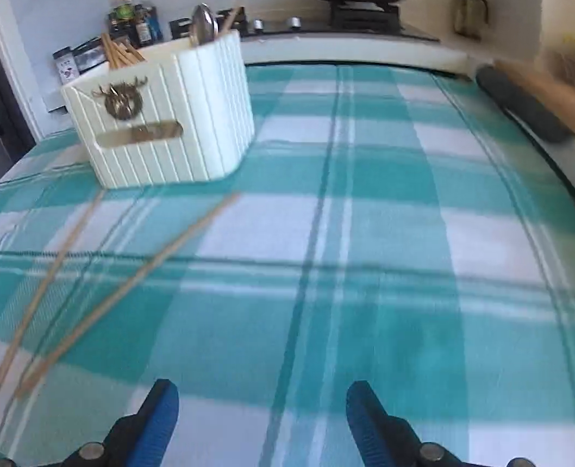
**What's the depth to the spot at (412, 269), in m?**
The spot at (412, 269) sits about 0.207 meters away.

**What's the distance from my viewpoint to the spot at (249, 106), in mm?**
346 millimeters.

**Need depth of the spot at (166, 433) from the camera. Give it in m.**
About 0.087 meters.

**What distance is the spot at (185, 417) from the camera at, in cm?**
About 14.4 centimeters.

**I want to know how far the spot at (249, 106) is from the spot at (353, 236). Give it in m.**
Estimated: 0.200 meters.

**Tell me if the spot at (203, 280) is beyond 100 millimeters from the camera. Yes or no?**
Yes

